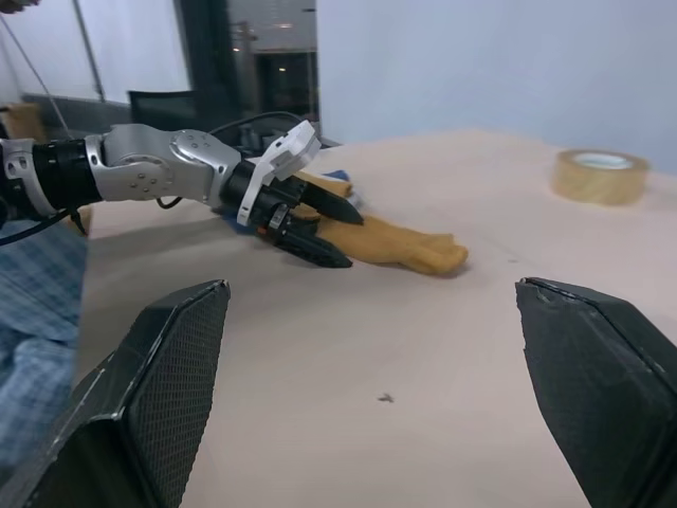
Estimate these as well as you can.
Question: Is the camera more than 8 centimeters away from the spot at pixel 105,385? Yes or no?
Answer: no

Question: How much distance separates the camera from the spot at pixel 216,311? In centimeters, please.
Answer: Maybe 9.2 centimeters.

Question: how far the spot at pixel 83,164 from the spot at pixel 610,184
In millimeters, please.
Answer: Around 571 millimeters, point to point.

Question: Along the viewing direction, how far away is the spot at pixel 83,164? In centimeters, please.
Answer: About 36.0 centimeters from the camera.

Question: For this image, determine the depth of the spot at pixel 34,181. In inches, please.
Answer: Its depth is about 13.6 inches.

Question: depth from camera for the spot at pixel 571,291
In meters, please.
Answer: About 0.080 meters.

